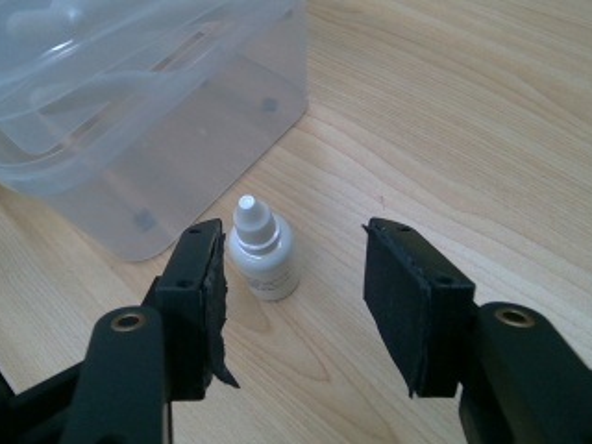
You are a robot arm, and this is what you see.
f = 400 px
### Compute the depth of the spot at (272,124) in camera coordinates. I need it in cm.
Roughly 25 cm.

### What depth would a depth sensor at the camera report for the spot at (317,409)? I need it in cm.
20 cm.

### Give the depth of the spot at (448,82) relative to the camera. I need it in cm.
It's roughly 28 cm from the lens.

### How much more distant from the viewpoint is the spot at (302,221) than the bottle at (265,252)? I need it in cm.
The spot at (302,221) sits 7 cm further back.

### How much distance separates the camera from the spot at (528,322)? I need it in cm.
That's 7 cm.

### Is the camera more than 13 cm away from the spot at (583,304)?
Yes

### Estimate the real-world distance between the bottle at (265,252) and the spot at (317,409). I need it in cm.
My estimate is 8 cm.

